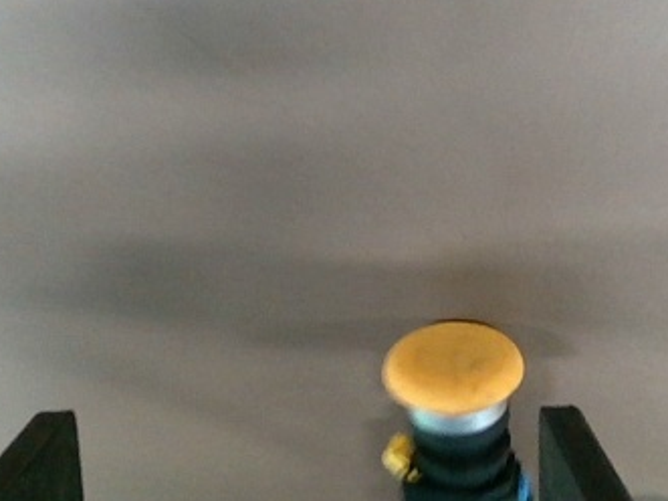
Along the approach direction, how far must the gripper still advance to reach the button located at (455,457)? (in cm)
About 5.5 centimetres.
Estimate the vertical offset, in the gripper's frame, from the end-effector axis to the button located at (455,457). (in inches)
Down 1.5 inches.
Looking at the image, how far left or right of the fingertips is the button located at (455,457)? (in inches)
Right 1.5 inches.
